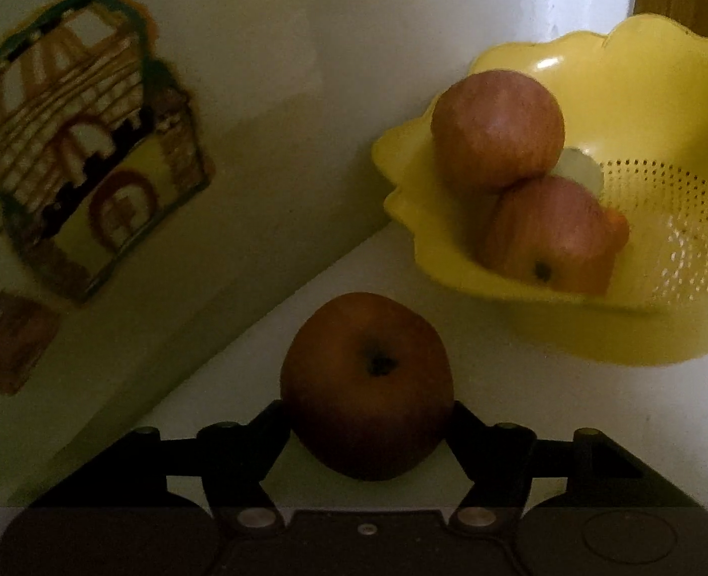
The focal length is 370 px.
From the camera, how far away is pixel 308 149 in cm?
17.2

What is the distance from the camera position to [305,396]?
11.0 centimetres

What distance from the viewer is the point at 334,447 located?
0.106m

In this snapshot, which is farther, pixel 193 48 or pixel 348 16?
pixel 348 16

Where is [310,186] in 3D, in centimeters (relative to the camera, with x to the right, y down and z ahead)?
(-2.2, -5.2, 18.7)

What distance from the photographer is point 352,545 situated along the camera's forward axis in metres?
0.046

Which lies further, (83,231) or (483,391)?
(483,391)

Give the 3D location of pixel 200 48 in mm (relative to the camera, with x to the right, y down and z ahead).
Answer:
(-55, -87, 107)

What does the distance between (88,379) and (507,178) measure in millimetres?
218

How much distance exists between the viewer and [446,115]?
0.160 meters

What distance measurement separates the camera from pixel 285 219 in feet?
0.619

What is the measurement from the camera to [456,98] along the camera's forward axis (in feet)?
0.511

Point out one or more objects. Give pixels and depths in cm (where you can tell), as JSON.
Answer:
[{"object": "red apple", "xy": [368, 380], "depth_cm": 10.7}, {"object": "yellow perforated bowl", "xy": [665, 98]}]

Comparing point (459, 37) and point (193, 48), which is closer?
point (193, 48)

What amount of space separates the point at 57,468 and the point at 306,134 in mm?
229

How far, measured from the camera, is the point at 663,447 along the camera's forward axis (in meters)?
0.137

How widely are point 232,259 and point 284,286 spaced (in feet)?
0.142
